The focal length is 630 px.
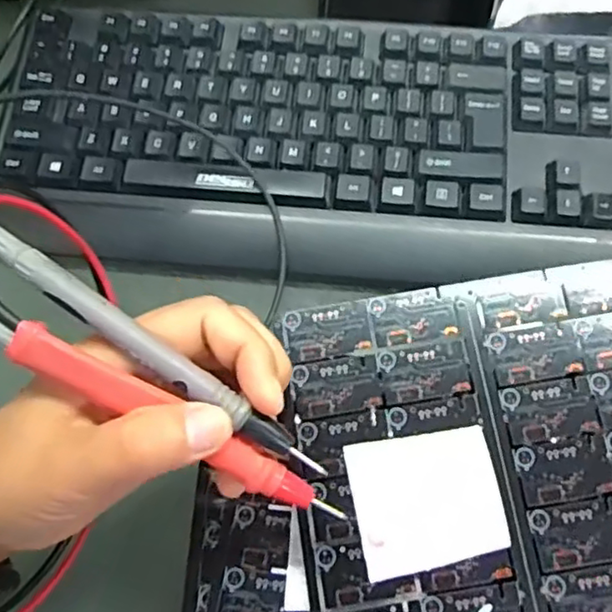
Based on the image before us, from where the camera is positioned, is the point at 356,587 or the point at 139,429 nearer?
the point at 139,429

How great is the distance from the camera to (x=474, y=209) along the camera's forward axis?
33.7 cm

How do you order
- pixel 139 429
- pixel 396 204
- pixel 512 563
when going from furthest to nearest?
pixel 396 204, pixel 512 563, pixel 139 429

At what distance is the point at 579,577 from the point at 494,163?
0.210m

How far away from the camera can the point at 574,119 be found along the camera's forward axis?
34.8 centimetres

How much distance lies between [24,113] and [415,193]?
0.737 ft

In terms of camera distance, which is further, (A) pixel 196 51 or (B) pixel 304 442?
(A) pixel 196 51

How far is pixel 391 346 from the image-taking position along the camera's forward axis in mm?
267

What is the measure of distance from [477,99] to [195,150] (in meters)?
0.162

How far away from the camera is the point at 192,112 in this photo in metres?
0.364

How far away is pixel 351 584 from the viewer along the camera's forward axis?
0.795 feet

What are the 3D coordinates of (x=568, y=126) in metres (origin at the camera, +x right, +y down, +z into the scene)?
(0.148, -0.101, 0.348)

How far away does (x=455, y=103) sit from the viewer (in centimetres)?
35.4

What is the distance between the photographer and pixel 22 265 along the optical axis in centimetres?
20.6

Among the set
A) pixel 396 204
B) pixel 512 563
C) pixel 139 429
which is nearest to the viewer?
pixel 139 429

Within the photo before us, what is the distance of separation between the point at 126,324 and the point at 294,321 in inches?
3.21

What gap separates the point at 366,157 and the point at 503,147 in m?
0.076

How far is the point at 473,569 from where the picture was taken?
23.9cm

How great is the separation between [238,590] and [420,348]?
121 millimetres

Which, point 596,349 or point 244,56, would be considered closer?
point 596,349

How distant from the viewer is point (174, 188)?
0.352 metres

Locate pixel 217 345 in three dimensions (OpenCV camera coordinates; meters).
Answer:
(-0.029, 0.013, 0.216)

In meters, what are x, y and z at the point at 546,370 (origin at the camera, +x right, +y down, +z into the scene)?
(0.100, 0.027, 0.258)
